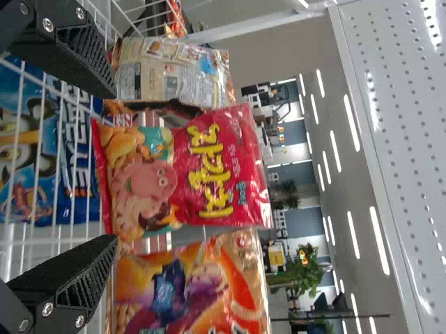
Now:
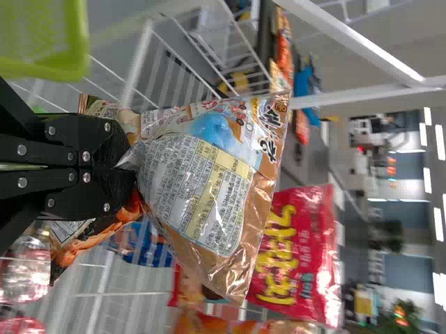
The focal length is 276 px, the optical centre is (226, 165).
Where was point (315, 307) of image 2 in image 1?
[252, 211]
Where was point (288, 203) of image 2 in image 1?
[212, 123]
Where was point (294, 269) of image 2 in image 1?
[228, 180]
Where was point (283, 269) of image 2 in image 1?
[218, 182]
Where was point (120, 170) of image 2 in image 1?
moved
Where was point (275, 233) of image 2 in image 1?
[206, 150]
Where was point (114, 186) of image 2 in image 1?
moved
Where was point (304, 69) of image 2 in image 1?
hidden
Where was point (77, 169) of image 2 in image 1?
moved
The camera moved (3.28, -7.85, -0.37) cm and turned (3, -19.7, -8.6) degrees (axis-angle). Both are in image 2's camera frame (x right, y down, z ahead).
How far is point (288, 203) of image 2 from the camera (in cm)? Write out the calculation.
Match in image 1: (212, 123)
Lens distortion: small
Without the rotation = (212, 123) rotated by (-3, 19.7, 8.6) degrees = (314, 142)
Shift in y = 142 - 203 = -61 px
Pixels from centre = 142 - 165 = -23 px
Depth = (focal length * move down - pixels from centre * move ahead) / shift = (276 * (-7.85) - (-23) * (-0.37)) / (-61) = (-2166.6 - 8.51) / (-61) = -2175.11 / (-61) = 35.7 cm
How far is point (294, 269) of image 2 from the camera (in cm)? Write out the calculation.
Match in image 1: (228, 180)
Lens distortion: small
Without the rotation = (228, 180) rotated by (-3, 19.7, 8.6) degrees = (323, 204)
Shift in y = 204 - 269 = -65 px
Pixels from centre = 204 - 165 = 39 px
Depth = (focal length * move down - pixels from centre * move ahead) / shift = (276 * (-7.85) - 39 * (-0.37)) / (-65) = (-2166.6 - (-14.43)) / (-65) = -2152.17 / (-65) = 33.1 cm
